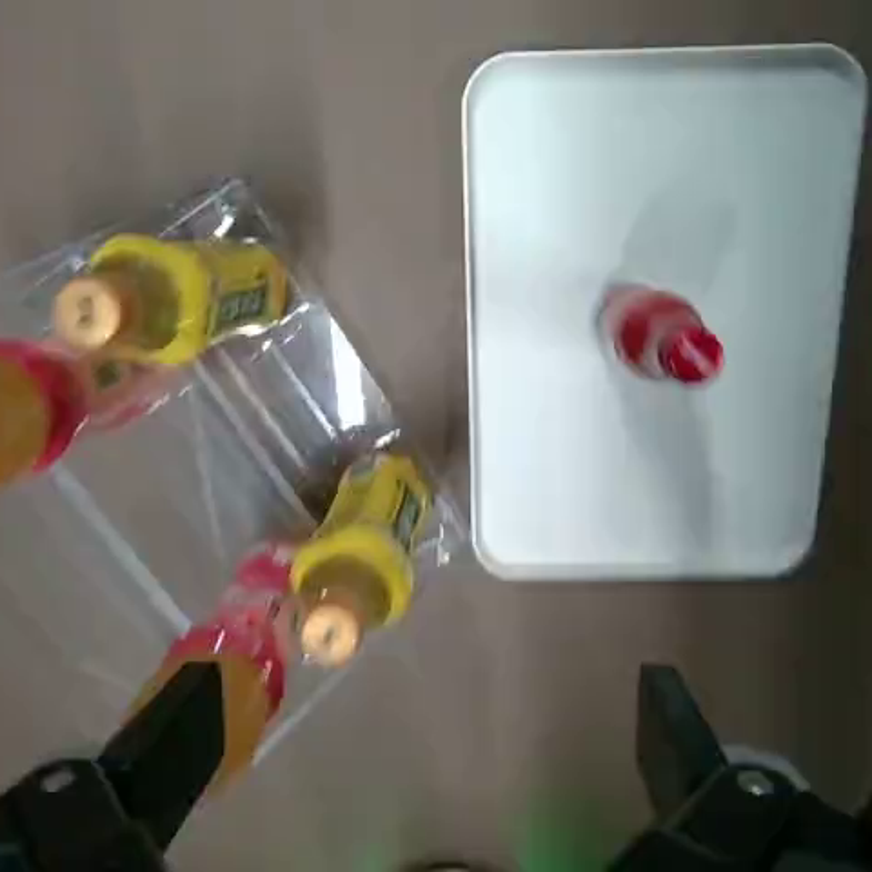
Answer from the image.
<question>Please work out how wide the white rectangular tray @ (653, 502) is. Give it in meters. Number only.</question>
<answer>0.275</answer>
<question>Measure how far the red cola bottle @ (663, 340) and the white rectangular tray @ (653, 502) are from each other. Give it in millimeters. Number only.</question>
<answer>224</answer>
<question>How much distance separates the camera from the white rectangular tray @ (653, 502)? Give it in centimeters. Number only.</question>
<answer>56.0</answer>
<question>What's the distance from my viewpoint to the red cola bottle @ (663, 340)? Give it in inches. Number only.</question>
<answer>14.4</answer>
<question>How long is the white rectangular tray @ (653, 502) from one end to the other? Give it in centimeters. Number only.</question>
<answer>39.3</answer>
